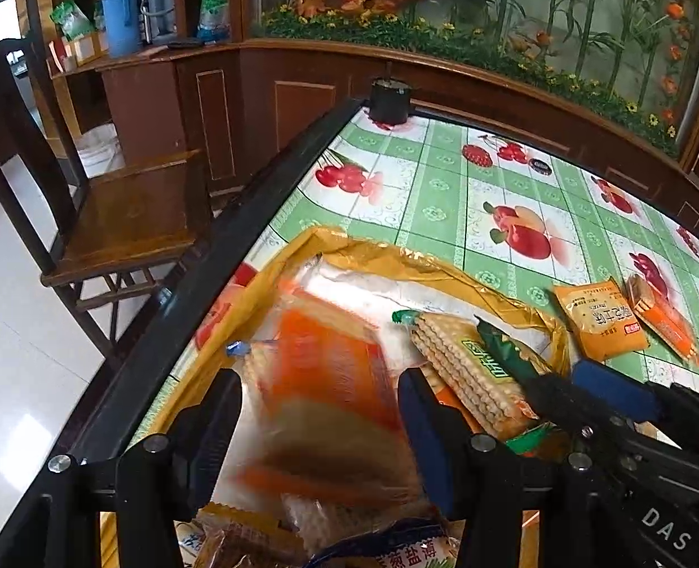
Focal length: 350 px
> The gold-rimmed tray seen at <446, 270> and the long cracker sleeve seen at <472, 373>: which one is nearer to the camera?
The long cracker sleeve
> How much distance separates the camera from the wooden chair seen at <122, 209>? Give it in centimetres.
70.2 centimetres
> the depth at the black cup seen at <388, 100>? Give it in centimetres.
43.0 centimetres
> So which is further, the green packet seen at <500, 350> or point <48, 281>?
Point <48, 281>
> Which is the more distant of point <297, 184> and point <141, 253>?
Point <141, 253>
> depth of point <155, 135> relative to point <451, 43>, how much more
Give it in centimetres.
22.9 centimetres
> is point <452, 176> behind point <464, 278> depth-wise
Yes
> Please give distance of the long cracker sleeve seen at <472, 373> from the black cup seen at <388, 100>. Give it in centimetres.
40.4 centimetres
